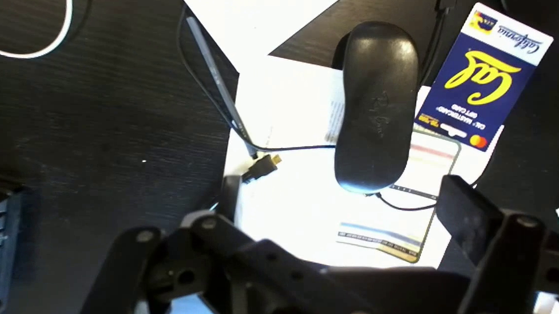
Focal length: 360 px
Prompt: What's the distance between the spot at x=137, y=241 and the spot at x=553, y=106? [cm] Number only.
Response: 46.5

Prompt: Which one's nearer, the spot at x=258, y=87 or the spot at x=479, y=277?
Response: spot at x=479, y=277

Prompt: What is the depth value of the spot at x=53, y=187? [cm] Number only.
Response: 39.6

Prompt: How far from the camera would you say the spot at x=137, y=241 is? [cm] Number only.
Response: 10.3

Prompt: What is the true 3D distance from the spot at x=479, y=277 to the spot at x=53, y=187? [cm] Number only.
Response: 43.0

Prompt: Could you estimate how far the spot at x=461, y=94 is from the camera? [cm] Number only.
Response: 39.0

